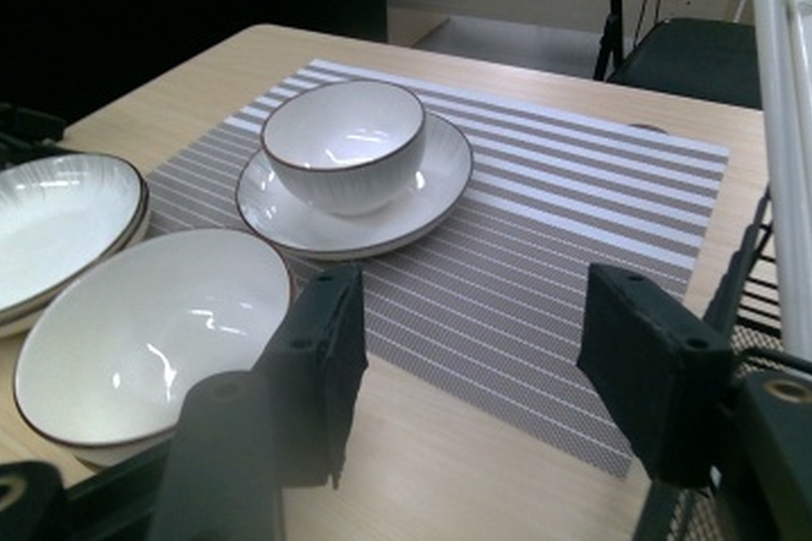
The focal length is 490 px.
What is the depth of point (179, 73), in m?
0.595
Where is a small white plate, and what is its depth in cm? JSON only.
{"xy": [313, 234], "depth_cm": 36.4}
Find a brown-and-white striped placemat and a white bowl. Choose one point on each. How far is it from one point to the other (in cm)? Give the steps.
Brown-and-white striped placemat: pixel (593, 191), depth ≈ 38.0 cm
White bowl: pixel (342, 134), depth ≈ 38.4 cm
Gap in the image plane ≈ 20.0 cm
Depth gap = 38.4 - 38.0 = 0.4 cm
Distance = √(gap in the image plane² + depth gap²) = √(20.0² + 0.4²) = 20.0 cm
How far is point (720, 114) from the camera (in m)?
0.435
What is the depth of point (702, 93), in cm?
87.2
